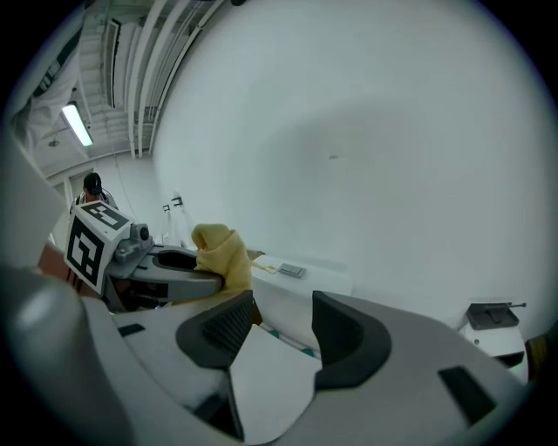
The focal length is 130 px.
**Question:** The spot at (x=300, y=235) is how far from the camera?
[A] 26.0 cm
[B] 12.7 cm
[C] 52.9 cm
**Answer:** [C]

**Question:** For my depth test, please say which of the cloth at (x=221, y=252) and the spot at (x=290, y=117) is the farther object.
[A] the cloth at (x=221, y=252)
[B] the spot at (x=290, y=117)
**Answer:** [B]

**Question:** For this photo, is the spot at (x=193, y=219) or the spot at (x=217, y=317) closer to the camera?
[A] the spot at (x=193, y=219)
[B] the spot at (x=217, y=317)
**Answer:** [B]

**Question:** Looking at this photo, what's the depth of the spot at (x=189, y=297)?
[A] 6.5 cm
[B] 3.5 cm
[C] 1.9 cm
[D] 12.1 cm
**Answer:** [D]

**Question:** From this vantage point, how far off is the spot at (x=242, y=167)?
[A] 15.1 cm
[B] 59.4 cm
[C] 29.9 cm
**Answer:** [B]

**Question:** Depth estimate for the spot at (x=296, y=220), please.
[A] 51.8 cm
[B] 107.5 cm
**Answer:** [A]

